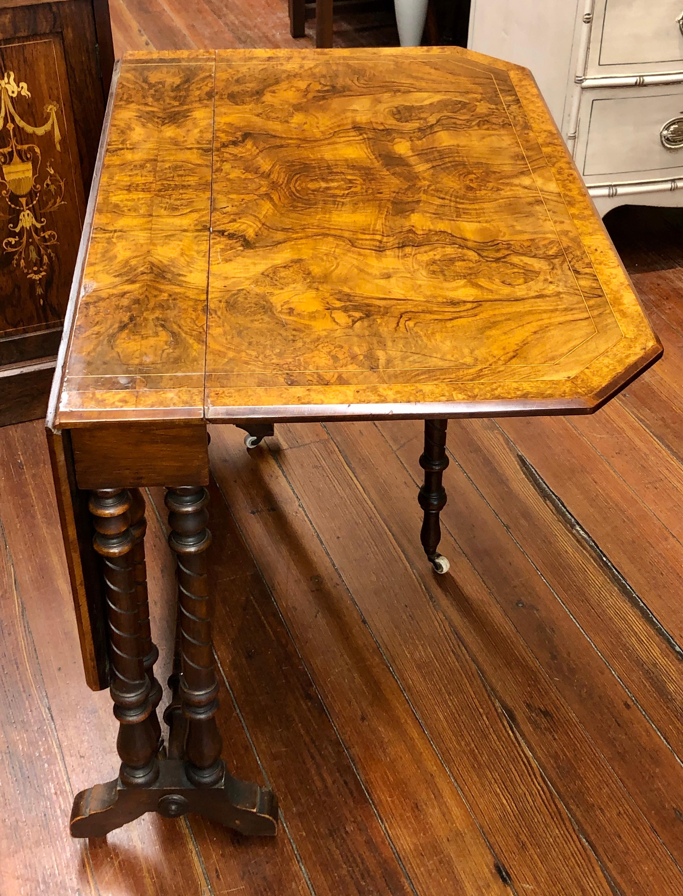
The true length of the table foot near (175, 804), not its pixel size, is 0.3 m.
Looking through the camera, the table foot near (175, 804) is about 2.5 m away.
